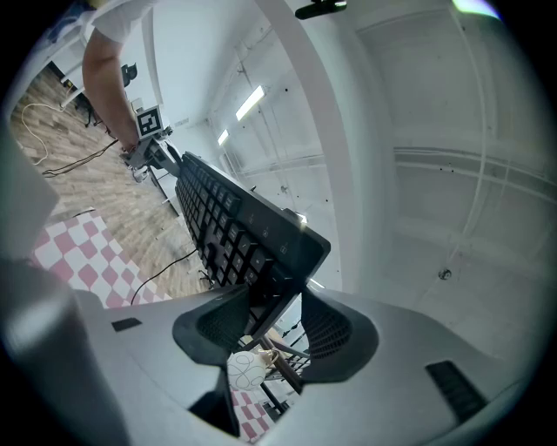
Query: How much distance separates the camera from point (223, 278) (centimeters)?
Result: 12.4 cm
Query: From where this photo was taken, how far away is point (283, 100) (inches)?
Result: 86.5 in
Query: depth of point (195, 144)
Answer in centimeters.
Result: 480.4 cm
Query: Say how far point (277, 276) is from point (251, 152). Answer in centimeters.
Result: 488.8 cm
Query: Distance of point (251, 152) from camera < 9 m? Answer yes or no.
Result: yes
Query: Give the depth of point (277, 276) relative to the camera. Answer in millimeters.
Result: 96 mm
